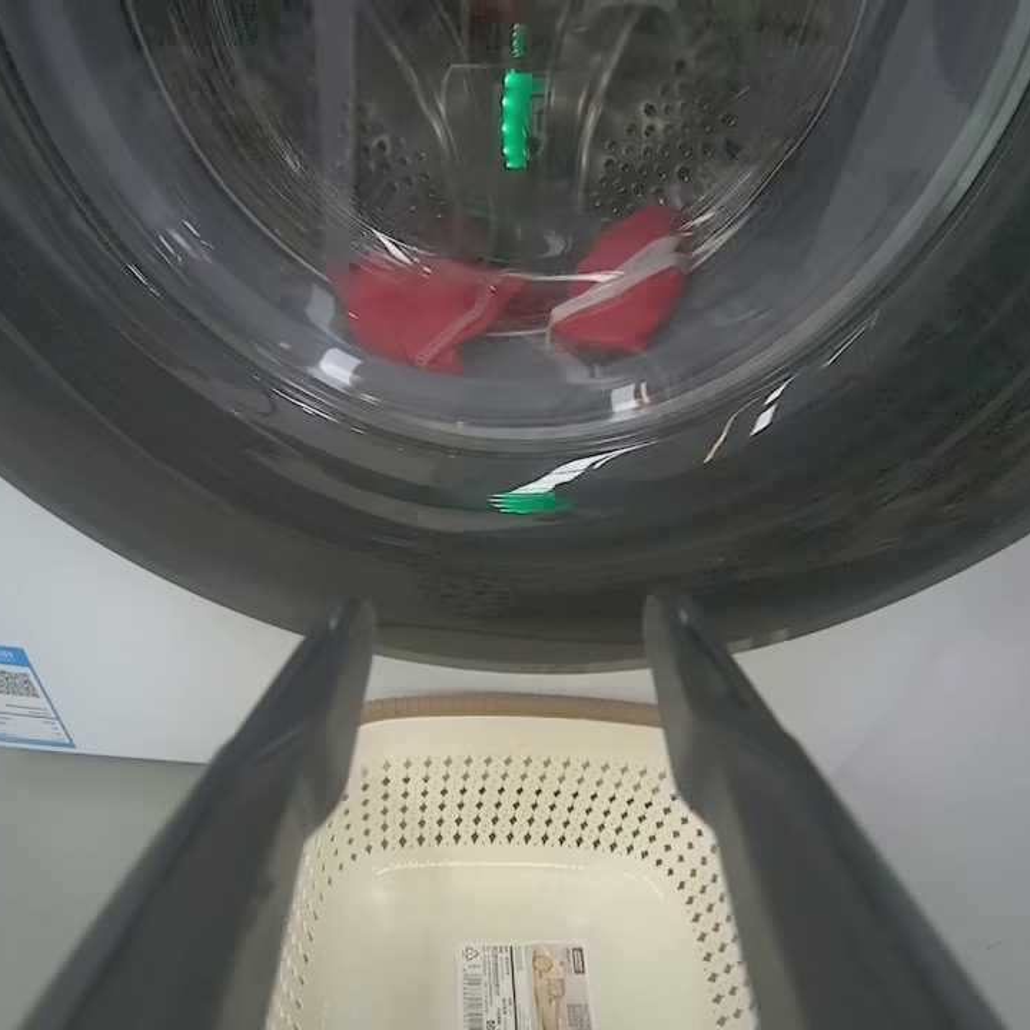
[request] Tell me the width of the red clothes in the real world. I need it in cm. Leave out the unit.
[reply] 6.6
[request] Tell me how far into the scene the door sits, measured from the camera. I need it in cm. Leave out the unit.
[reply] 23.7
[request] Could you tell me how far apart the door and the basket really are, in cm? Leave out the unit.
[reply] 29.2
